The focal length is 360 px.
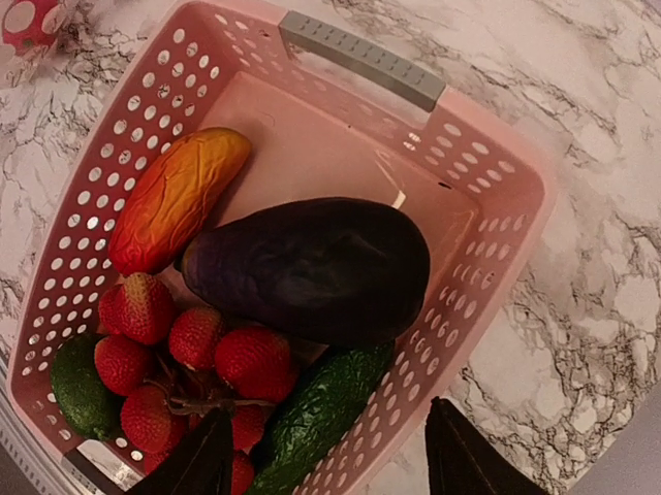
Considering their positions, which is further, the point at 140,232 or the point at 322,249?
the point at 140,232

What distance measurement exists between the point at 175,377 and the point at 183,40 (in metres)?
0.19

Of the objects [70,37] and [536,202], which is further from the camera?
[70,37]

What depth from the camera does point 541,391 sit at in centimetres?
20.3

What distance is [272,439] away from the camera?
0.603 feet

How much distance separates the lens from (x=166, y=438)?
0.497ft

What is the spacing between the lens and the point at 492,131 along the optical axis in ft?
0.43

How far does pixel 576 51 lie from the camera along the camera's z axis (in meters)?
0.20

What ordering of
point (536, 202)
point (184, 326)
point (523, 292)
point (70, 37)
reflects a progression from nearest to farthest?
point (536, 202) < point (184, 326) < point (523, 292) < point (70, 37)

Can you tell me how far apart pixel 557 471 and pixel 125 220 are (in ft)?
1.19

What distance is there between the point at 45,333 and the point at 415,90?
0.852 feet

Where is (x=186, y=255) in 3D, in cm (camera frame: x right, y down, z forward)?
(-7.8, 0.6, 19.5)

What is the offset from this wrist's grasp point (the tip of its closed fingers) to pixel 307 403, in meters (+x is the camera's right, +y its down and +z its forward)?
(-0.009, 0.035, 0.089)

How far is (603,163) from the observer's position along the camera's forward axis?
19.8 cm

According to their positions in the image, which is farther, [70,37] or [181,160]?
[70,37]

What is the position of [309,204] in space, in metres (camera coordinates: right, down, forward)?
(-0.006, -0.018, 0.163)

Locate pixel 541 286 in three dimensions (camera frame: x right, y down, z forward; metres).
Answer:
(0.145, 0.028, 0.204)

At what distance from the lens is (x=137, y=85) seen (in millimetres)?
159

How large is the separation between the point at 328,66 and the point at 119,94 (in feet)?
0.35

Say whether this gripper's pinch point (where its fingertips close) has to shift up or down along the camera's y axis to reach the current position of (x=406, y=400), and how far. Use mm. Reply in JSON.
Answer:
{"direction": "down", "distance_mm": 18}

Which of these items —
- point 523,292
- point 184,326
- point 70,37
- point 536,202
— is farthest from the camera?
point 70,37

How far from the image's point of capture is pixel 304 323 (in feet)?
0.51

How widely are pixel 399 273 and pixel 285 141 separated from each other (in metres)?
0.12

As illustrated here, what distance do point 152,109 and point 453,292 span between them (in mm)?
196

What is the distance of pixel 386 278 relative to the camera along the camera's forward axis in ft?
0.47

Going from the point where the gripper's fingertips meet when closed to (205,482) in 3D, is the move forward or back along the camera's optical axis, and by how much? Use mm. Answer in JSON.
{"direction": "back", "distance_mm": 24}

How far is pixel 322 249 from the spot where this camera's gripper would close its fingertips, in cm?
7.3
